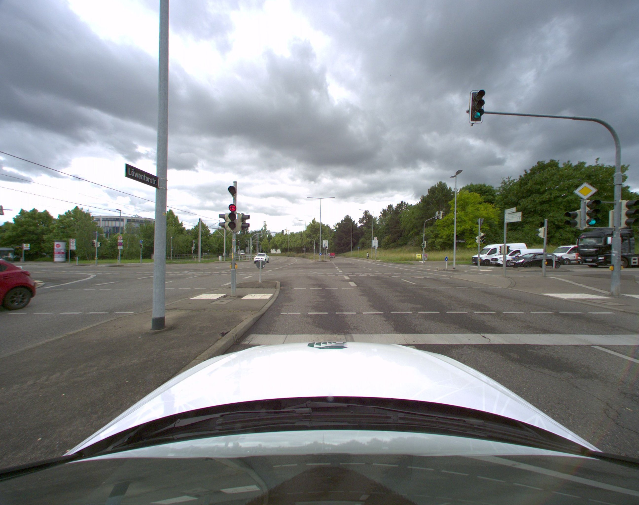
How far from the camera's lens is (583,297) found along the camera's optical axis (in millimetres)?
7693

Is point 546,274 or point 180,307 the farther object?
point 546,274

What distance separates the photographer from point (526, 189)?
45074 mm

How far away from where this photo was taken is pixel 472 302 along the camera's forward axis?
715 cm

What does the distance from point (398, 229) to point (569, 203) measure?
3447 cm

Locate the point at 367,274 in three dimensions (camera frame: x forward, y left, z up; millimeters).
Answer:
(16217, -2925, -1587)

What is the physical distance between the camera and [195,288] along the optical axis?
1031 centimetres

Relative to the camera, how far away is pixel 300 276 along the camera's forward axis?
15078 mm

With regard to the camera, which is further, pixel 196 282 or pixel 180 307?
pixel 196 282

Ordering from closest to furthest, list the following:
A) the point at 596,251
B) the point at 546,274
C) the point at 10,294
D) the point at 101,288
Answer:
the point at 10,294, the point at 101,288, the point at 546,274, the point at 596,251

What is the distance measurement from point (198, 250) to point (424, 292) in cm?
7131

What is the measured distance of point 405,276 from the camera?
1474cm

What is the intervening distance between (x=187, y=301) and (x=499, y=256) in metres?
29.8

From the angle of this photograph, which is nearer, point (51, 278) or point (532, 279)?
point (51, 278)

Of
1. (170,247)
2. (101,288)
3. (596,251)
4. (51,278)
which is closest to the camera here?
(51,278)

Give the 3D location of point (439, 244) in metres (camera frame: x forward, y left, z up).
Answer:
(47.64, -22.95, 1.21)

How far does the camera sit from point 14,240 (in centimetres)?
5068

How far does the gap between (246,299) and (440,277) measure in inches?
445

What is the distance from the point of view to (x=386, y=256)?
47.8 meters

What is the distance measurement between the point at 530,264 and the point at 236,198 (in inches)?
1031

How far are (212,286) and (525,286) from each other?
44.9 ft

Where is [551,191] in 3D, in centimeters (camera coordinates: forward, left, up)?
(4163, -3961, 1030)

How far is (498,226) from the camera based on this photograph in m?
48.3
